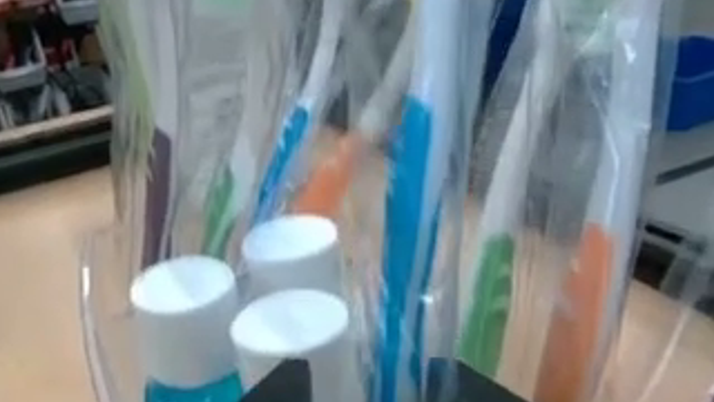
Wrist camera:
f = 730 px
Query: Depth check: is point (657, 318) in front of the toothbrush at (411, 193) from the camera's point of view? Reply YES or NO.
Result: NO
